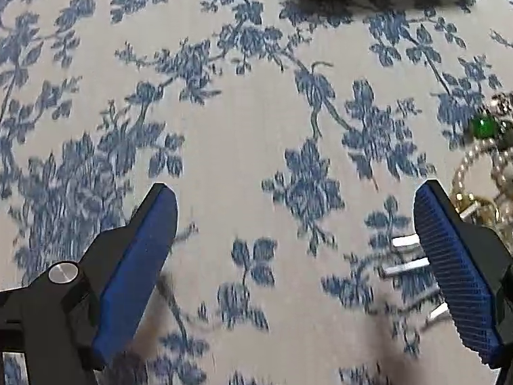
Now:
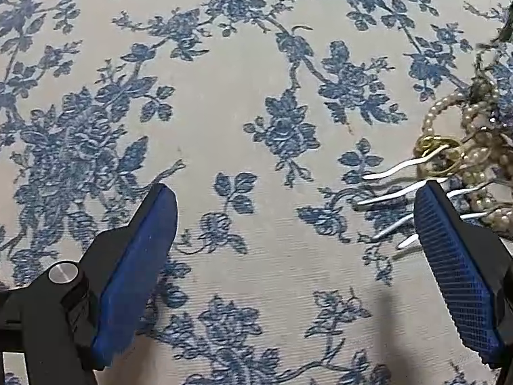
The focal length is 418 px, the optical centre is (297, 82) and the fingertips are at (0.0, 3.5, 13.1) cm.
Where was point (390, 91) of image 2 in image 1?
[417, 138]
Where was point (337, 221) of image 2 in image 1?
[363, 292]
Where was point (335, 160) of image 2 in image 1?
[361, 223]
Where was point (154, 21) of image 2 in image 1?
[161, 55]
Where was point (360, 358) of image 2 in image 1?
out of view
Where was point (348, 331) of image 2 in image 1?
out of view
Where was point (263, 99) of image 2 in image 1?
[283, 152]
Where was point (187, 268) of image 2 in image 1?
[205, 346]
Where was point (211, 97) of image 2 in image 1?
[225, 148]
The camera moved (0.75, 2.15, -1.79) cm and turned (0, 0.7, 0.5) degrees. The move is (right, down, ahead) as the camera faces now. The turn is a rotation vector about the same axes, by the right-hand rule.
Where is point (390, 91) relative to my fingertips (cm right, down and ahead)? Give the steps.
Match in image 1: (417, 138)
Lens distortion: small
Corrected for the turn = (417, 138) rotated by (0, -0.7, -0.5) degrees = (412, 137)
Parallax in y = 137 - 91 = 46 px
Pixels from centre = 137 - 82 = 55 px
Depth = (focal length * move down - pixels from centre * move ahead) / parallax = (418 * 2.15 - 55 * (-1.79)) / 46 = (898.7 - (-98.45)) / 46 = 997.15 / 46 = 21.7 cm
Right of the camera = (x - centre x) * depth / focal length = (390 - 297) * 21.7 / 418 = 4.8 cm
Down from the camera = (y - centre y) * depth / focal length = (91 - 82) * 21.7 / 418 = 0.5 cm
Offset = (right, down, depth) - fingertips = (4.8, 0.5, 21.7) - (0.0, 3.5, 13.1) = (4.8, -3.0, 8.6) cm
Is that point where the fingertips would close? no
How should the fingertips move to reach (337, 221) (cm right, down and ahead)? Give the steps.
Match in image 1: (363, 292)
Lens distortion: too large to triangulate
Depth ≈ 15.3 cm
Right of the camera ≈ 1.5 cm
Down from the camera ≈ 5.3 cm
Offset = (right, down, depth) - fingertips = (1.5, 5.3, 15.3) - (0.0, 3.5, 13.1) = (1.5, 1.8, 2.2) cm
Is that point where the fingertips would close? no
